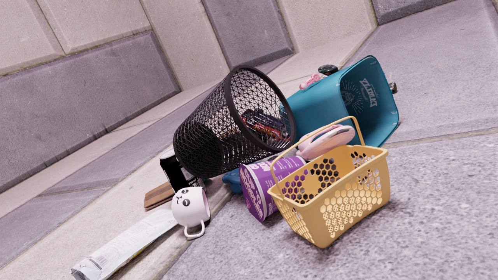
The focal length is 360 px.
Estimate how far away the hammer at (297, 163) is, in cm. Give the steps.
Edge pixels: (272, 176), (365, 155)
Real span parallel to the image plane ≈ 22.3 cm
Apparent span = √((365 - 272)² + (176 - 155)²) = 95 px
Depth = focal length × real span / apparent span = 360 × 22.3 / 95 = 84.5 cm
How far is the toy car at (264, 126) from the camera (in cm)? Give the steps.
Edge pixels: (240, 115), (288, 140)
Real span parallel to the image plane ≈ 16.4 cm
Apparent span = √((288 - 240)² + (140 - 115)²) = 54 px
Depth = focal length × real span / apparent span = 360 × 16.4 / 54 = 109.3 cm
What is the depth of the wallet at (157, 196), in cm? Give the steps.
Edge pixels: (144, 207), (174, 190)
Real span parallel to the image plane ≈ 10.2 cm
Apparent span = √((174 - 144)² + (207 - 190)²) = 34 px
Depth = focal length × real span / apparent span = 360 × 10.2 / 34 = 108.0 cm
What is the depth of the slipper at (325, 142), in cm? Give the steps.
Edge pixels: (296, 155), (354, 128)
Real span parallel to the image plane ≈ 13.7 cm
Apparent span = √((354 - 296)² + (155 - 128)²) = 64 px
Depth = focal length × real span / apparent span = 360 × 13.7 / 64 = 77.1 cm
